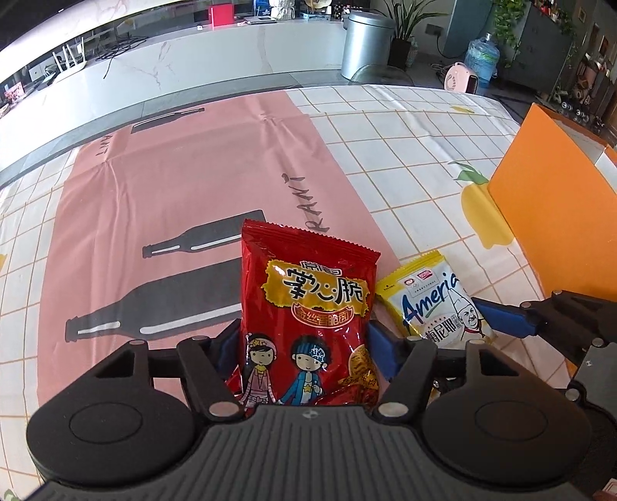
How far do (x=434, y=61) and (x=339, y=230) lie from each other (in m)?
2.41

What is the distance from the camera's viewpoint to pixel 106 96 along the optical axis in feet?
3.31

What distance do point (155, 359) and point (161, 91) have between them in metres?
1.56

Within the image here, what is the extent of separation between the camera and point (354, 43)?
119.1 centimetres

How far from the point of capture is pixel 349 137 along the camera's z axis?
0.969ft

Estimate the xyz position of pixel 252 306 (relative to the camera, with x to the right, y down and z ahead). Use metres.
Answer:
(-0.028, 0.024, 0.135)

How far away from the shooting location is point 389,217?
0.765ft

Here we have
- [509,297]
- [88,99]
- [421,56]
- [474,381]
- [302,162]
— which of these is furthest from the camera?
[421,56]

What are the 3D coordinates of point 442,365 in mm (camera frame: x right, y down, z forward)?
(46, 37, 87)

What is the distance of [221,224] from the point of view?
0.22 meters

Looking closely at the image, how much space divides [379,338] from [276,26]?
62.46 inches

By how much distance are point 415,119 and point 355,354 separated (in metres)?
0.33

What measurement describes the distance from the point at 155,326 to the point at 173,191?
125 millimetres

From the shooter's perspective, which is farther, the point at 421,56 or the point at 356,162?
the point at 421,56

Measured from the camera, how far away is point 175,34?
1022mm

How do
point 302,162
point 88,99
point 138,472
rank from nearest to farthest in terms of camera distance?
point 138,472, point 302,162, point 88,99

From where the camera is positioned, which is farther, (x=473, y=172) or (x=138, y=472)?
(x=473, y=172)

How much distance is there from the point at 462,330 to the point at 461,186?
174mm

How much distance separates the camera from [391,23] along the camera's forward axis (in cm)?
109.1

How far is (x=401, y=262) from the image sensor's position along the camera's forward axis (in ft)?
0.69

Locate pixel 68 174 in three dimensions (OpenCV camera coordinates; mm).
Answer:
(-291, -101, 245)

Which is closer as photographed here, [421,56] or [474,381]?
[474,381]

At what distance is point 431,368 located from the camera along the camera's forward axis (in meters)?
0.08
